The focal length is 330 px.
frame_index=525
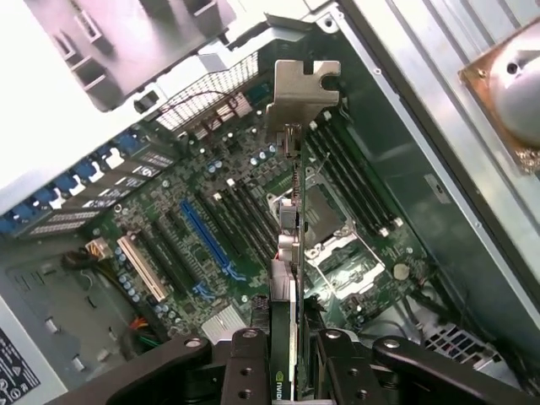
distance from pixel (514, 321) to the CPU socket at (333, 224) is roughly 0.19 m
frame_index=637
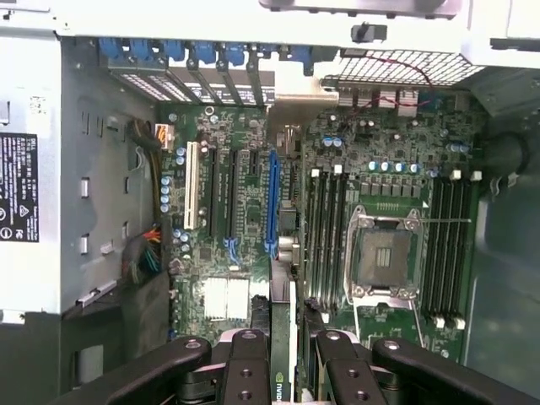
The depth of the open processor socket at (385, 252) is 0.34 m.
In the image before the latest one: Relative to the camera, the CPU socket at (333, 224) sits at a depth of 0.39 m.
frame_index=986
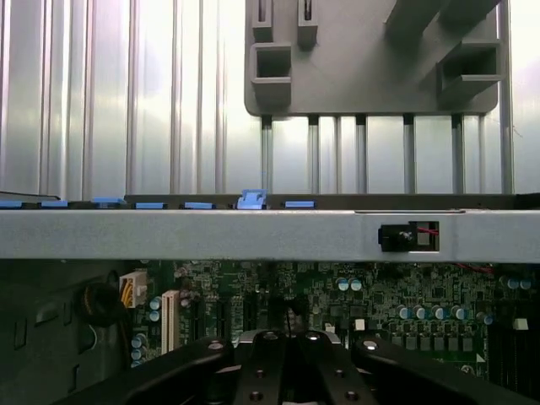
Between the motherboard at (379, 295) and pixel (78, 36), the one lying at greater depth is pixel (78, 36).
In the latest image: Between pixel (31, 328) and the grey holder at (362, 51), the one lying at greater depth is the grey holder at (362, 51).
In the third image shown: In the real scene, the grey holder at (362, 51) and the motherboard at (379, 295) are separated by 0.20 m, point to point.
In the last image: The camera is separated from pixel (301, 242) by 0.11 m.
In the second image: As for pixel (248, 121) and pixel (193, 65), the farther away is pixel (248, 121).
